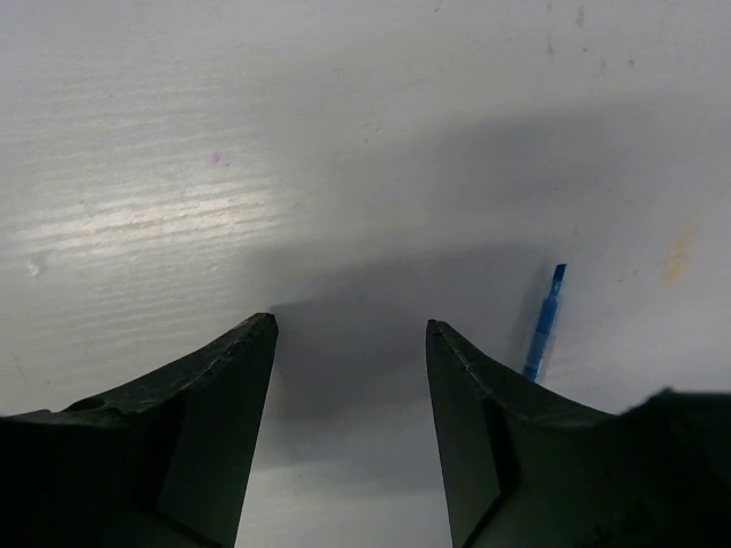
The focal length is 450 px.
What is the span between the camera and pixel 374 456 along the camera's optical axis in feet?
0.535

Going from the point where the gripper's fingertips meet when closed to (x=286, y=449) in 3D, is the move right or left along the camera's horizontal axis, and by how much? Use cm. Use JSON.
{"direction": "left", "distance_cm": 2.2}

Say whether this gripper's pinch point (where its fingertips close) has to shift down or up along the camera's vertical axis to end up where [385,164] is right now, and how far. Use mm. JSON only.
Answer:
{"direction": "up", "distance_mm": 54}

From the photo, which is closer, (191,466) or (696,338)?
(191,466)

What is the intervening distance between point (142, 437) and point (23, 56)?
5.33 inches

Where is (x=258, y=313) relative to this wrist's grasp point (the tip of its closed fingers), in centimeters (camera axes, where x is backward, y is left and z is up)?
(-0.1, 3.0, 0.5)

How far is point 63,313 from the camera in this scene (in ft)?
0.485

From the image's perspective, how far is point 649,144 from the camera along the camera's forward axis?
0.153 metres

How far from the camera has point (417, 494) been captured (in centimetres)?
16.7

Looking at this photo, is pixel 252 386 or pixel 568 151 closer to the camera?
pixel 252 386

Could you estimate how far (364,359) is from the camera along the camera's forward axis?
0.157 meters

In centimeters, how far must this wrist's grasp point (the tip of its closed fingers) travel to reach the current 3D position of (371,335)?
1.1

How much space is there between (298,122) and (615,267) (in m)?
0.120

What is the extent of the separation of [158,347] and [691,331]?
192 millimetres

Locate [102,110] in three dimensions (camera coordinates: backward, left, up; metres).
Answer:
(-0.139, 0.082, 0.053)

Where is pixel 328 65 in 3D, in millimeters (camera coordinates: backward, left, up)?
(-141, 12, 67)

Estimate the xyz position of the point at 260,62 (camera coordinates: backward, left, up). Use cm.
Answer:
(-14.0, 3.3, 6.8)

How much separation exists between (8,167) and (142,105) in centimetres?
4.6

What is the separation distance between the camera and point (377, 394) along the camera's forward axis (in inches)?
6.28

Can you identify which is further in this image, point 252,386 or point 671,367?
point 671,367

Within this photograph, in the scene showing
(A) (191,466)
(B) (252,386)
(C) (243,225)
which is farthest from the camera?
(C) (243,225)

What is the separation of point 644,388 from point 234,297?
154 millimetres

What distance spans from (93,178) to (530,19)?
150mm

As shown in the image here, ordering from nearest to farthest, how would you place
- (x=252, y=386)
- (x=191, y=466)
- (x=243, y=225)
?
(x=191, y=466) < (x=252, y=386) < (x=243, y=225)

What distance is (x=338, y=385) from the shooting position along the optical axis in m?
0.158

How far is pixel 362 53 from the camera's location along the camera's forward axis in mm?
142

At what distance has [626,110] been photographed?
150 millimetres
